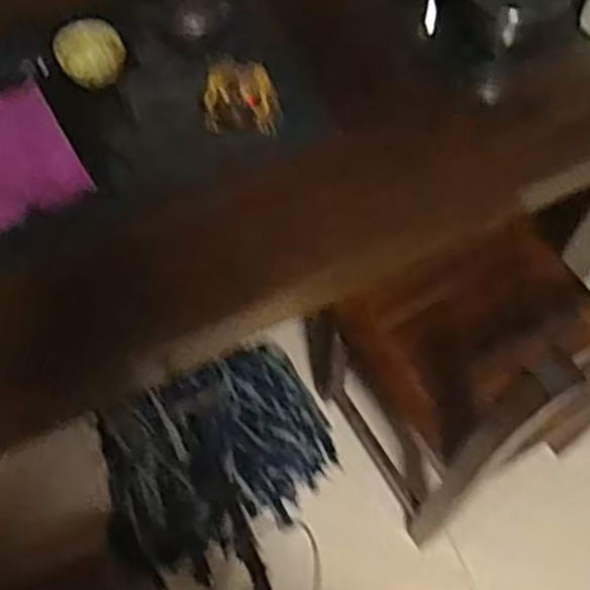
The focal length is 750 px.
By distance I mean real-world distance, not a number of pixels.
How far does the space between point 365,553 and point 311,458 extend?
0.21 m

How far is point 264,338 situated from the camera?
1.57 m

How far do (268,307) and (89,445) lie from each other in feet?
1.81

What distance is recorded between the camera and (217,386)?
144.3 centimetres

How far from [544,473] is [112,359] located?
104.7cm

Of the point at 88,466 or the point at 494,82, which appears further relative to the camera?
the point at 88,466

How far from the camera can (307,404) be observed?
1500mm

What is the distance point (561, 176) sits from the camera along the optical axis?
3.680ft

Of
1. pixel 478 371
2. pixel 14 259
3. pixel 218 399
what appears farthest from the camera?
pixel 218 399

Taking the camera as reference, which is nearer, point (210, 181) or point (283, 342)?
point (210, 181)

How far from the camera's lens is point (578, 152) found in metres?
1.10

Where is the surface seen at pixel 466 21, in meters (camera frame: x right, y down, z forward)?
(0.235, -0.373, 1.068)

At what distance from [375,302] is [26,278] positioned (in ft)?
1.59

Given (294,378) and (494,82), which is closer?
(494,82)

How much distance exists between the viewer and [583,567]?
157.9 centimetres

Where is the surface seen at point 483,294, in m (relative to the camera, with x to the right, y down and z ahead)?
(0.305, 0.000, 1.222)

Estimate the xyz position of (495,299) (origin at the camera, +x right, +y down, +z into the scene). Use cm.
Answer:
(33.0, 0.9, 123.8)

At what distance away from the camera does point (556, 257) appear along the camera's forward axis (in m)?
1.23

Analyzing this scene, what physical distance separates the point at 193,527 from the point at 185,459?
0.13 m

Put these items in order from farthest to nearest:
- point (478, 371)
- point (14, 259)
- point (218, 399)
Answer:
point (218, 399)
point (478, 371)
point (14, 259)

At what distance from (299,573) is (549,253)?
0.72 metres

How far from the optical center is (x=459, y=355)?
1.26 m

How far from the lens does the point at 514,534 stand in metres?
1.62
